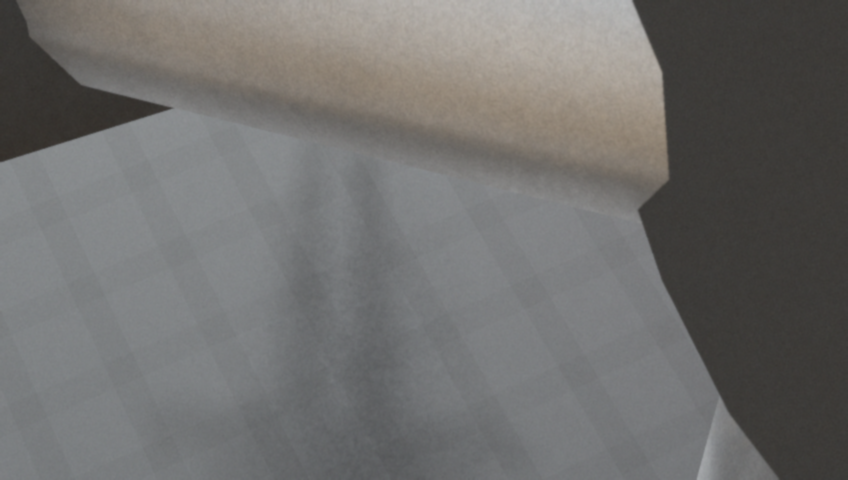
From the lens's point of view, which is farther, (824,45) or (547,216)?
(547,216)

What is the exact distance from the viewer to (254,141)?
2.393 ft

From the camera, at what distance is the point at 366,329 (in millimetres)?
691

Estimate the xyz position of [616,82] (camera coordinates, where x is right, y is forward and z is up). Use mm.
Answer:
(26, 270, 21)

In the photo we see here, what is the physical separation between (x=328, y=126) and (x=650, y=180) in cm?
7.8

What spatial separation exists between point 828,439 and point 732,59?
49 mm

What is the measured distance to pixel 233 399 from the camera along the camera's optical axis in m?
0.68

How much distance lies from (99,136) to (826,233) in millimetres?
532

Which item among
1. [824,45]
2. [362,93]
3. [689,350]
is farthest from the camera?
[689,350]

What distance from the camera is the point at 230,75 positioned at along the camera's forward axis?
0.34m

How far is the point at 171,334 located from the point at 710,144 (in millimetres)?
456

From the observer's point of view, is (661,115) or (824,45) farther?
(661,115)

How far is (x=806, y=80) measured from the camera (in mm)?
217

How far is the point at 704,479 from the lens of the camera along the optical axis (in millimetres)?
374

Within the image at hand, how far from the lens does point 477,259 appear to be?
0.70 metres

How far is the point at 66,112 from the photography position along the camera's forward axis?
413 mm

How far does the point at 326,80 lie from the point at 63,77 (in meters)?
0.10

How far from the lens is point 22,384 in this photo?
26.77 inches

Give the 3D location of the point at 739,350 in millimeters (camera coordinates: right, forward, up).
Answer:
(43, 268, -15)

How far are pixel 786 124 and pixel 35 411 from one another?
486 mm

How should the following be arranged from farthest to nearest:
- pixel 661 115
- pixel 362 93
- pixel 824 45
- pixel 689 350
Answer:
pixel 689 350, pixel 362 93, pixel 661 115, pixel 824 45

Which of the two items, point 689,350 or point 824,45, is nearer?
point 824,45

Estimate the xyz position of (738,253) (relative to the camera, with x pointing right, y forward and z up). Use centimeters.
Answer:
(4.1, 25.6, -0.2)
